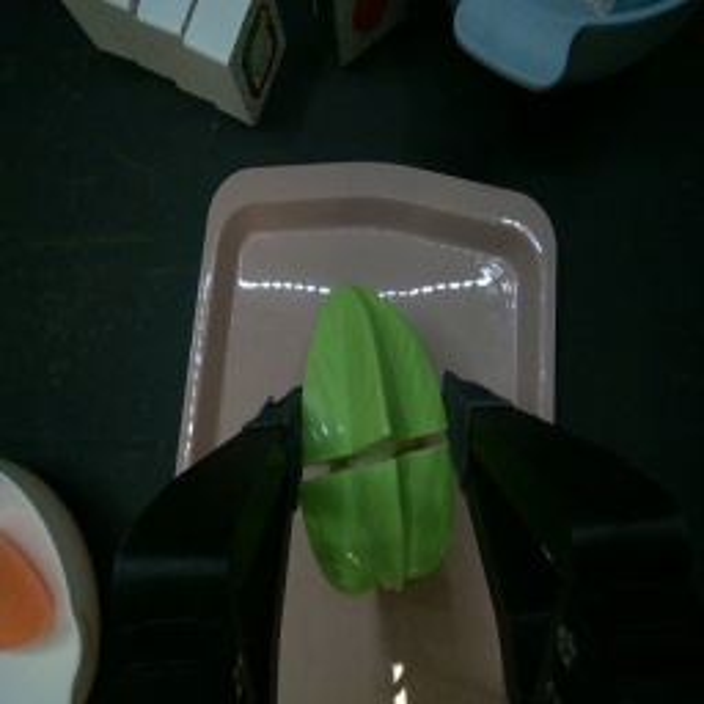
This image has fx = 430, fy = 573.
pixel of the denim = not found
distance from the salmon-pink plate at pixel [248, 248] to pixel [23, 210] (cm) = 11.9
